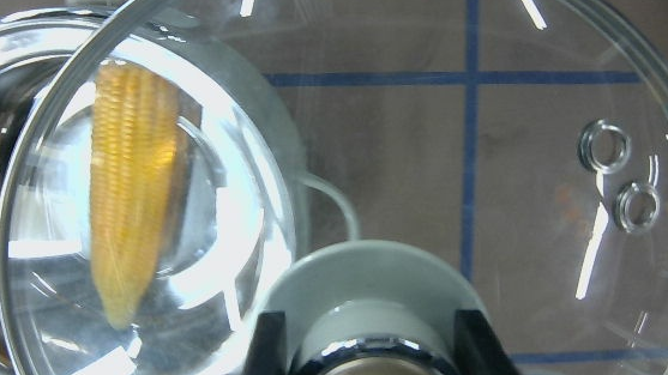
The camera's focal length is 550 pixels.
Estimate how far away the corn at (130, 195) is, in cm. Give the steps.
Actual size ≈ 3.8 cm
Opposite edges: (90, 194), (169, 196)
Size in pixels = √((169 - 90)² + (196 - 194)²) = 79 px
Depth = focal length × actual size / size in pixels = 550 × 3.8 / 79 = 26.5 cm
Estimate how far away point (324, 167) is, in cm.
44.0
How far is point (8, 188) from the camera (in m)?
0.178
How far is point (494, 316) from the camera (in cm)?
45.6
